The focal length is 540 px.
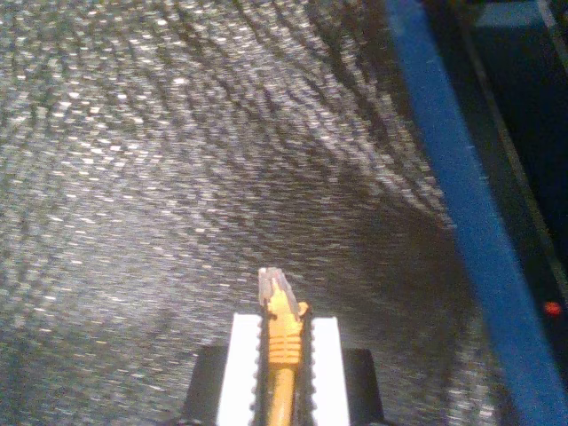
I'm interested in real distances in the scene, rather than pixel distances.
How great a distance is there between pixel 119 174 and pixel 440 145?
304 millimetres

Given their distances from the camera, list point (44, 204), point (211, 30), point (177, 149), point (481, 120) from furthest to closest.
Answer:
point (481, 120), point (211, 30), point (177, 149), point (44, 204)

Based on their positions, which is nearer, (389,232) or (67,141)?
(67,141)

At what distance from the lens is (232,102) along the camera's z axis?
1.396 feet

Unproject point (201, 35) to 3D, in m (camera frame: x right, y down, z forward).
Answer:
(-0.071, -0.141, 0.434)

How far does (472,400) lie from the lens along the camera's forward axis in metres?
0.41

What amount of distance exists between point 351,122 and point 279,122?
63mm

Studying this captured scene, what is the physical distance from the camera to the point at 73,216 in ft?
1.20

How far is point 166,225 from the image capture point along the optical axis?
383 mm

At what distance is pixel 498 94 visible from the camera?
51.8 centimetres

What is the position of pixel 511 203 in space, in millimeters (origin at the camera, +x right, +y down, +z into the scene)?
(206, -7, 507)

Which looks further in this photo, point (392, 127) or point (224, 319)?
point (392, 127)

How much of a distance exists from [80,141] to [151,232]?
8.1cm

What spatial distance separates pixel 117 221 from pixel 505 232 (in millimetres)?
350

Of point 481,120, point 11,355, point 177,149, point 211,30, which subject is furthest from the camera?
point 481,120

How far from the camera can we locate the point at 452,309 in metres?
0.43

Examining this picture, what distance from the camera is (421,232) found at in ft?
1.46

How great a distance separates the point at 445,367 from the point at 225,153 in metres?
0.23

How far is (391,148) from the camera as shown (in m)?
0.46

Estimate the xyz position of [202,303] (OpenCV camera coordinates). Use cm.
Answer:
(-6.1, 6.3, 37.4)

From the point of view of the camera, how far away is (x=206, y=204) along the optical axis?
39.6 centimetres

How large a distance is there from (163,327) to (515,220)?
1.095 feet
